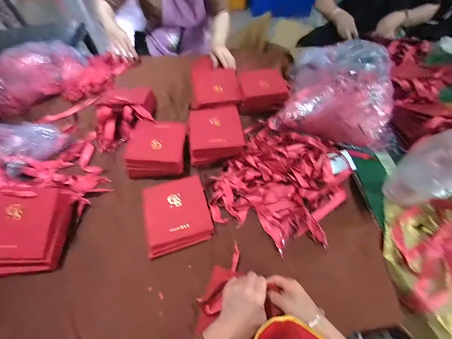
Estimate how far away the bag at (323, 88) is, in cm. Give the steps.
Endpoints: (270, 121), (390, 121)
Real size ≈ 38.9 cm
Size in the image = 390 - 270 = 120 px
Focal length ≈ 210 px
Distance = focal length * real size / size in the image = 210 * 38.9 / 120 = 68.1 cm
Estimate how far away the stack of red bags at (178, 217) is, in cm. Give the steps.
Endpoints: (145, 227), (208, 209)
Real size ≈ 15.7 cm
Size in the image = sqrt((208 - 145)^2 + (227 - 209)^2) = 66 px
Distance = focal length * real size / size in the image = 210 * 15.7 / 66 = 50.0 cm
